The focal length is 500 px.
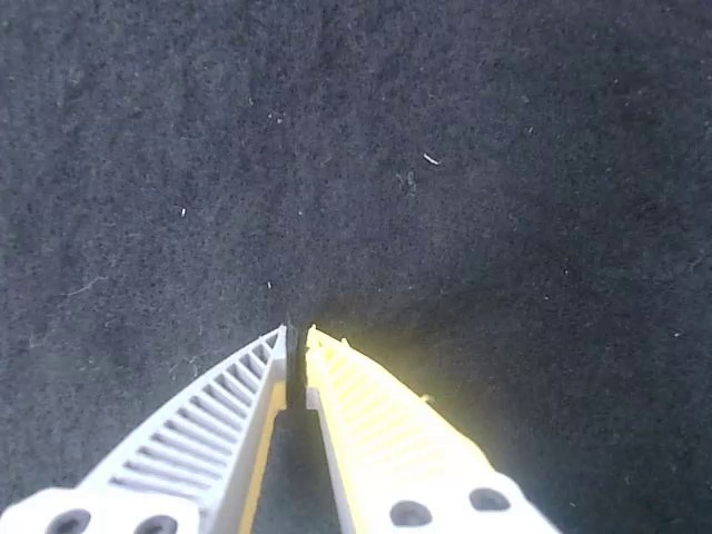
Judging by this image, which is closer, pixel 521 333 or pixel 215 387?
pixel 215 387

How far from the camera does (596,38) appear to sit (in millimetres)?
135

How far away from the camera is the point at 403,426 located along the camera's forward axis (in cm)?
8.8

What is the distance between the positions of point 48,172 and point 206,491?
104mm

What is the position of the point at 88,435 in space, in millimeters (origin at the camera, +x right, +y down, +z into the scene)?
(-67, 46, 133)

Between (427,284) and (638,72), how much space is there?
79mm

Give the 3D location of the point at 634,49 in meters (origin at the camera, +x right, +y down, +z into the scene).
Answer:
(0.077, -0.056, 0.134)

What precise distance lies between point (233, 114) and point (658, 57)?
114 millimetres

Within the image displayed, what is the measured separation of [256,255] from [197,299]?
0.020m

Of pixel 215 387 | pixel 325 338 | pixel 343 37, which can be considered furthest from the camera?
pixel 343 37

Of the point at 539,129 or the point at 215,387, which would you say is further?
the point at 539,129

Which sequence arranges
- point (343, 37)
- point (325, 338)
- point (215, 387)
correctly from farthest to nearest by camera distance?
1. point (343, 37)
2. point (325, 338)
3. point (215, 387)

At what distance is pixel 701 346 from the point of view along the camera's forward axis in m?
0.129

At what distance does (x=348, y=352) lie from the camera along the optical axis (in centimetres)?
11.0

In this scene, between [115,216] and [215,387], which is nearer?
[215,387]

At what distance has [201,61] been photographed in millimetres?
138

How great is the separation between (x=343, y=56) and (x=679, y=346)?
11.6cm

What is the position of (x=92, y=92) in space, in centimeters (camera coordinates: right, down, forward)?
(-6.8, -4.5, 13.8)

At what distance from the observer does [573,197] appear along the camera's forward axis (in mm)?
133

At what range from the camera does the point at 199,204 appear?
0.445 ft

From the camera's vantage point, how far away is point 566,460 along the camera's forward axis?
0.420 ft

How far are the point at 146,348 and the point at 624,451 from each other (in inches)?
4.94

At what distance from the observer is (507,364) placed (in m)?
0.130
